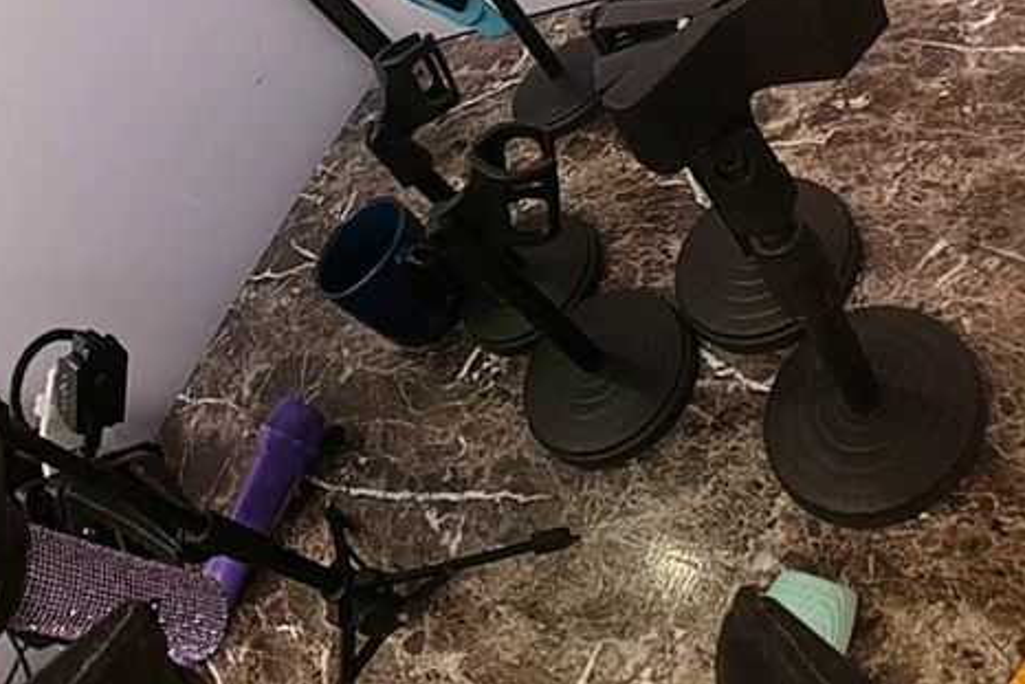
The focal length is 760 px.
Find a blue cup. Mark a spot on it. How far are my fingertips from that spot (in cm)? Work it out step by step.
Where the fingertips would meet: pixel (446, 648), depth ~ 9.4 cm
Blue cup: pixel (379, 273), depth ~ 51.1 cm
Ahead = object depth - fingertip depth = 51.1 - 9.4 = 41.7 cm
Right of the fingertips ~ -4.4 cm
Down from the fingertips ~ -4.6 cm
Distance = sqrt(ahead**2 + right**2 + down**2) = sqrt(41.7**2 + (-4.4)**2 + (-4.6)**2) = 42.2 cm
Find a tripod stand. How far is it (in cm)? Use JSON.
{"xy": [368, 599], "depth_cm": 38.0}
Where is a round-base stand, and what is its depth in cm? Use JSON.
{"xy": [863, 471], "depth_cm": 28.6}
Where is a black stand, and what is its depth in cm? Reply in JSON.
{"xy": [876, 407], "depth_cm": 29.6}
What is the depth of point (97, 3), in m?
0.775
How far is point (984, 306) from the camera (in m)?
0.298
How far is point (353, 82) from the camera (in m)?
1.006
